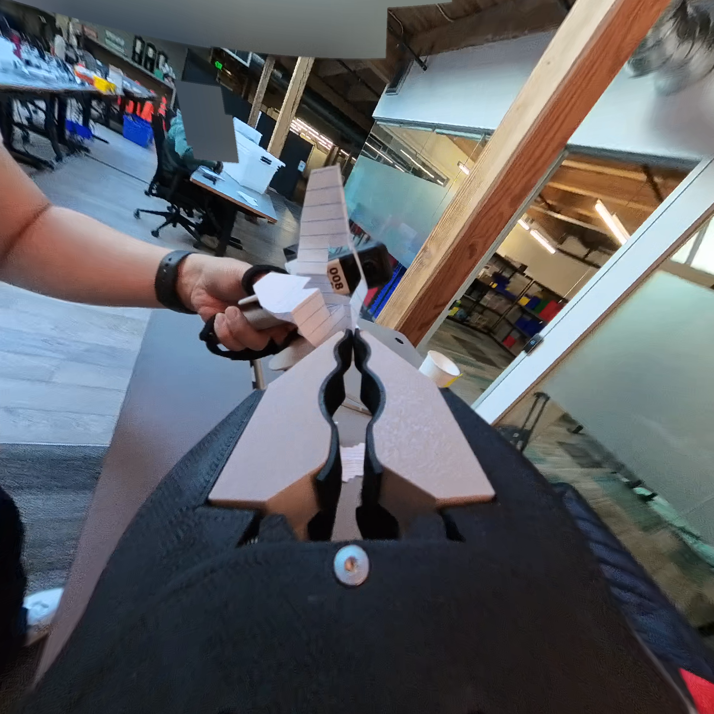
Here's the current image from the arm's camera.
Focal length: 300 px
- the depth at the spot at 329,470 (m)?
- about 0.07 metres
- How distant is the spot at 373,316 from the spot at 394,93 (m)?
- about 3.45 metres
- Say which is nearer to the lens: the spot at 394,93 or the spot at 17,624.
- the spot at 17,624
- Please tell me the depth of the spot at 373,316 as seen from the camera. Measure in m.
- about 4.22 metres
- What's the distance to the spot at 447,159 from the camera position (m)?
- about 3.36 metres
